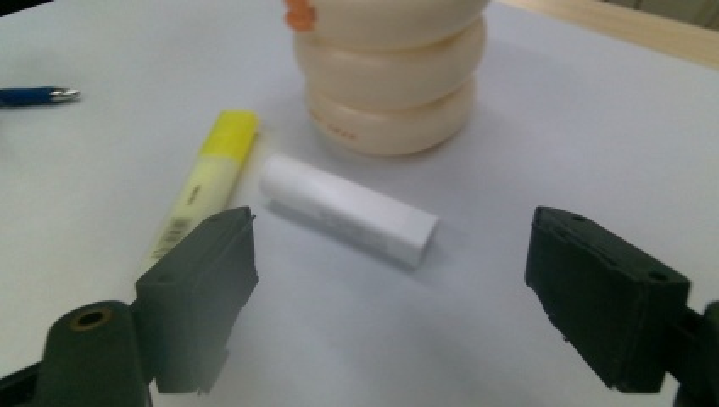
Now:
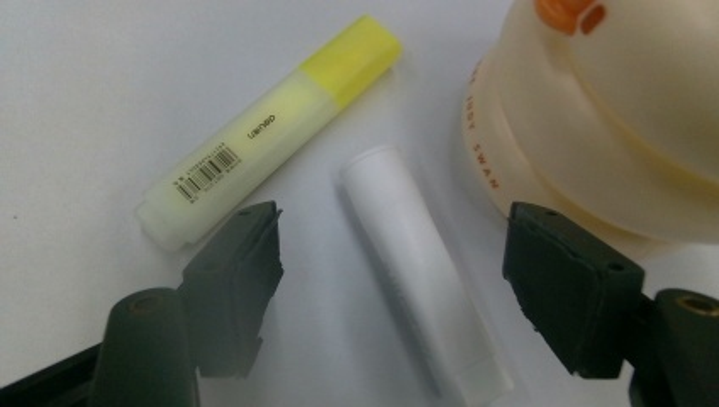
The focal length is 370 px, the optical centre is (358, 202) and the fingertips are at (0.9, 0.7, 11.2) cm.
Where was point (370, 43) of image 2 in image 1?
[234, 121]
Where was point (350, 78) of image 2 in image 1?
[234, 143]
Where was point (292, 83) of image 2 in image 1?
[200, 164]
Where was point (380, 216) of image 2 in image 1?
[297, 188]
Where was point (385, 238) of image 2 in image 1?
[311, 197]
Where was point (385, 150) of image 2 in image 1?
[277, 156]
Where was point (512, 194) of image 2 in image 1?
[372, 136]
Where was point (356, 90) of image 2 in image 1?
[243, 148]
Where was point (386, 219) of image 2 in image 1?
[304, 187]
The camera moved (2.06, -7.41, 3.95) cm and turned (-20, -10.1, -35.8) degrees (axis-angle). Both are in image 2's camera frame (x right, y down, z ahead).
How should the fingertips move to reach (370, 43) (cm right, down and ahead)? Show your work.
Match in image 1: (234, 121)
Lens distortion: small
Corrected for the turn = (234, 121) rotated by (20, 10.1, 35.8) degrees = (407, -68)
Shift in y = -68 - 43 = -111 px
Pixels from centre = -68 - 202 = -270 px
Depth = (focal length * move down - pixels from centre * move ahead) / shift = (370 * (-7.41) - (-270) * 3.95) / (-111) = (-2741.7 - (-1066.5)) / (-111) = -1675.2 / (-111) = 15.1 cm
Right of the camera = (x - centre x) * depth / focal length = (370 - 358) * 15.1 / 370 = 0.5 cm
Down from the camera = (y - centre y) * depth / focal length = (43 - 202) * 15.1 / 370 = -6.5 cm
Offset = (right, down, depth) - fingertips = (0.5, -6.5, 15.1) - (0.9, 0.7, 11.2) = (-0.4, -7.2, 3.9) cm
Between the fingers? no
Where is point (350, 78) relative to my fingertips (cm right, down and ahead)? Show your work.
Match in image 1: (234, 143)
Lens distortion: small
Corrected for the turn = (234, 143) rotated by (20, 10.1, 35.8) degrees = (393, -43)
Shift in y = -43 - 78 = -121 px
Pixels from centre = -43 - 202 = -245 px
Depth = (focal length * move down - pixels from centre * move ahead) / shift = (370 * (-7.41) - (-245) * 3.95) / (-121) = (-2741.7 - (-967.75)) / (-121) = -1773.95 / (-121) = 14.7 cm
Right of the camera = (x - centre x) * depth / focal length = (350 - 358) * 14.7 / 370 = -0.3 cm
Down from the camera = (y - centre y) * depth / focal length = (78 - 202) * 14.7 / 370 = -4.9 cm
Offset = (right, down, depth) - fingertips = (-0.3, -4.9, 14.7) - (0.9, 0.7, 11.2) = (-1.2, -5.6, 3.5) cm
Between the fingers? no
